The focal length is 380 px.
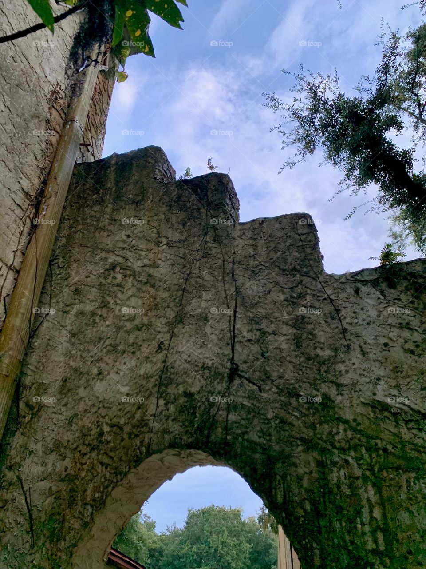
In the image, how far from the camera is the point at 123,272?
106 inches

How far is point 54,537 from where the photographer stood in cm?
201

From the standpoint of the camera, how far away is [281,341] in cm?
224

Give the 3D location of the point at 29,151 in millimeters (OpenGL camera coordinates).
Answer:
(-1361, 985, -2861)

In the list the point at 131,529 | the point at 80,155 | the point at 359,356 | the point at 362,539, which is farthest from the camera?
the point at 131,529

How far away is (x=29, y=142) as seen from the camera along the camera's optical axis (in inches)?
113

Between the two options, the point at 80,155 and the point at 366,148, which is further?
the point at 366,148

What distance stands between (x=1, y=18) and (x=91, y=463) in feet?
9.74

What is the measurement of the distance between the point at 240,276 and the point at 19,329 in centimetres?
148

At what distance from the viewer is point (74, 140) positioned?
3.31 metres

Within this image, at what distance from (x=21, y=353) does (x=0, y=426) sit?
17.5 inches

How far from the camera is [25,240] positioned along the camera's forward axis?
276cm

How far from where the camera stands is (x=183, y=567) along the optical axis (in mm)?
16922

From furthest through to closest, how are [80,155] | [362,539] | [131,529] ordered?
[131,529]
[80,155]
[362,539]

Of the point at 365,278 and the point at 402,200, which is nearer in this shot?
the point at 365,278

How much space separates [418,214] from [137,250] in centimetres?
656

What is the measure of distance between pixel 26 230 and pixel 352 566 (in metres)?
2.76

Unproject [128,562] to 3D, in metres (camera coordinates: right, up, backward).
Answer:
(-1.03, -3.37, -4.68)

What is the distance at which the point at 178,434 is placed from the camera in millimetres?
2102

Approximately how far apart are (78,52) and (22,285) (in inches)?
93.3

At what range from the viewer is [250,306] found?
7.89ft

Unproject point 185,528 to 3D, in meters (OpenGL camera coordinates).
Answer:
(-1.34, -11.76, -18.56)
